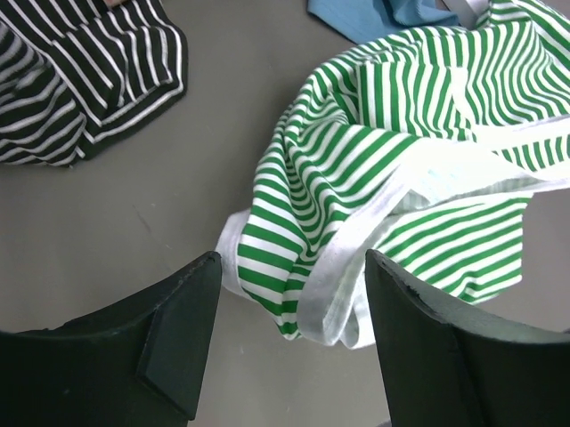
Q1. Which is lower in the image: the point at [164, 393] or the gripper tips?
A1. The point at [164, 393]

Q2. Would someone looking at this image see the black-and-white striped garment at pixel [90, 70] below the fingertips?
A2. No

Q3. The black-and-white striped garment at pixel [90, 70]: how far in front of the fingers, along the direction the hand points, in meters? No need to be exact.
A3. Approximately 0.11 meters

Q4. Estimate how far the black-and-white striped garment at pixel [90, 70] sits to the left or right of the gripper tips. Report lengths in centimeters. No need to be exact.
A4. 12 centimeters to the left

